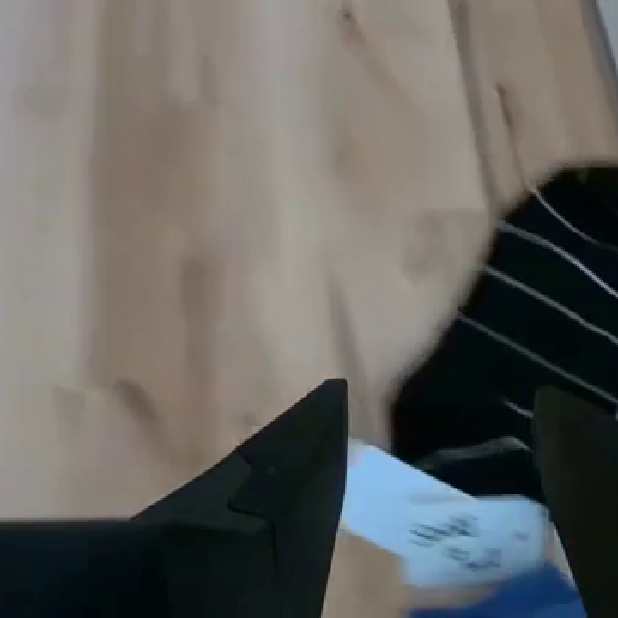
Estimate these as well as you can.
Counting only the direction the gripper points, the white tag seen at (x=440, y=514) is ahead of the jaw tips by 5.8 cm.
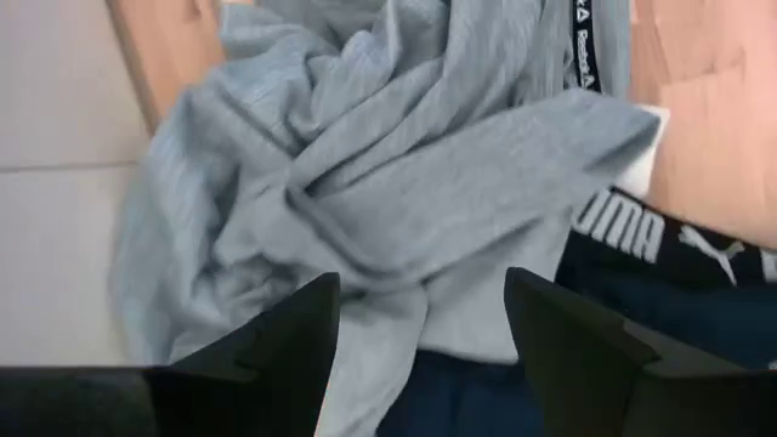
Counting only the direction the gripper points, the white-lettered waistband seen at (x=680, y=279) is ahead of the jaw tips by 8.3 cm.
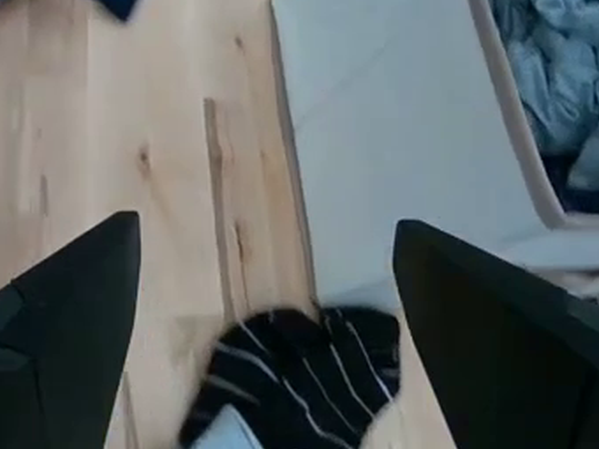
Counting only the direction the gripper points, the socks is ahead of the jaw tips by 19.5 cm.
